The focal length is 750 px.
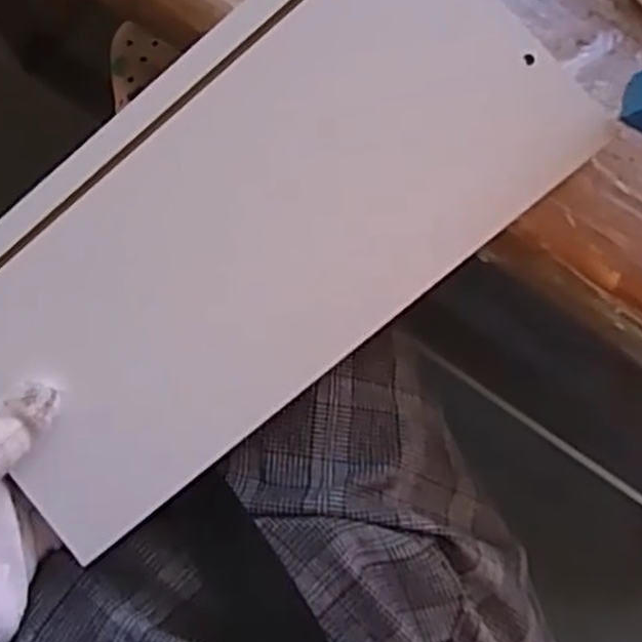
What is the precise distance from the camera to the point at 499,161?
33.4 centimetres

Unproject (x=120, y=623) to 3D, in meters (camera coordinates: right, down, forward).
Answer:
(-0.098, 0.137, 0.375)

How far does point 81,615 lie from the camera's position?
0.38 m

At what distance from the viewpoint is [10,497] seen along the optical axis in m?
0.34

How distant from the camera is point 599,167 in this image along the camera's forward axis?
1.141 feet

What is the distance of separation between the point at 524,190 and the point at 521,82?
0.147ft

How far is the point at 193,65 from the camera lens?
0.31 meters

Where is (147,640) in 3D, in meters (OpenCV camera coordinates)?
(-0.085, 0.142, 0.373)

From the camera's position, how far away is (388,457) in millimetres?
389

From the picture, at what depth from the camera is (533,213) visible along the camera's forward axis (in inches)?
13.46

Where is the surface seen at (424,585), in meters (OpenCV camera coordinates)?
(0.038, 0.110, 0.380)

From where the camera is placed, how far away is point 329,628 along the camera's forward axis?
37.0cm

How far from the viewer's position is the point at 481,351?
0.95 m
